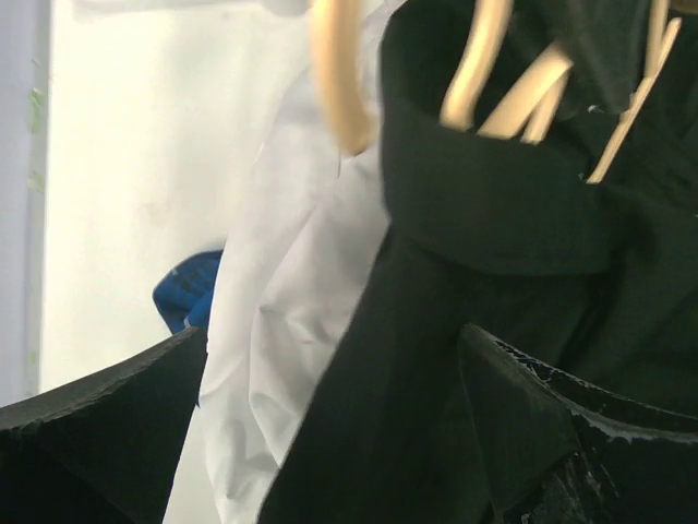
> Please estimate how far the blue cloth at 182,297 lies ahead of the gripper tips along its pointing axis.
Depth-wise, along the approach, the blue cloth at 182,297 lies in front of the fingers by 10.8 cm.
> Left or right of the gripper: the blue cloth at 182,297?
The blue cloth at 182,297 is positioned to the gripper's left.
